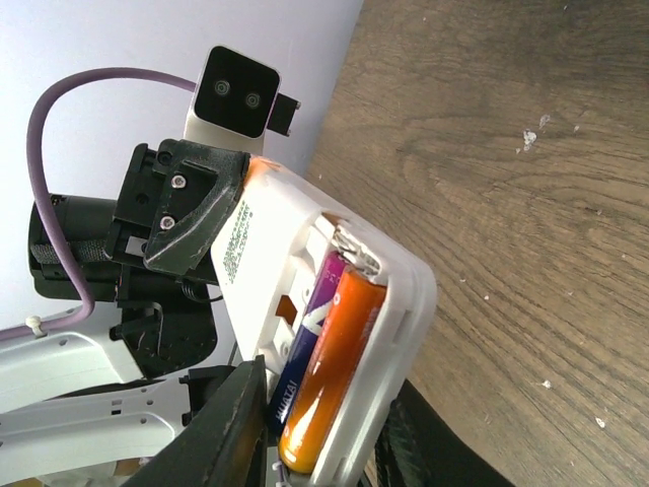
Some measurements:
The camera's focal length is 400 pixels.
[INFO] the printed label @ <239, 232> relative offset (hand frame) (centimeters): left 3.1; up 1.6; forward 5.6
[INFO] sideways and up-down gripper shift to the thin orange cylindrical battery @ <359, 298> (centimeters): right 0.5; up 3.2
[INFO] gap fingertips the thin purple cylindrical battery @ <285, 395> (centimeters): 1.4
